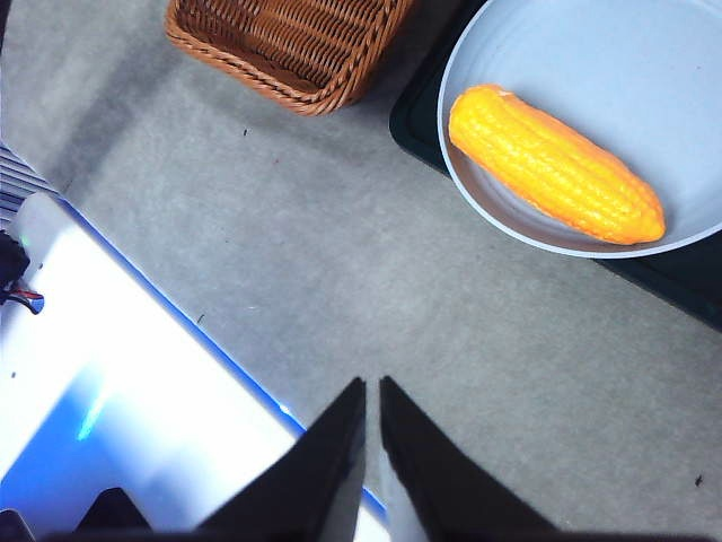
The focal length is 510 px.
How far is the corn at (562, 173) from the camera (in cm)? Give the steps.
Real span ≈ 13.4 cm
Edge pixels: (454, 105), (661, 236)
Apparent span = √((661 - 454)² + (236 - 105)²) = 245 px
Depth = focal length × real span / apparent span = 510 × 13.4 / 245 = 27.9 cm
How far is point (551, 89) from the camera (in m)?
0.328
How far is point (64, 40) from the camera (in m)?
0.556
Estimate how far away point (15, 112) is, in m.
0.568
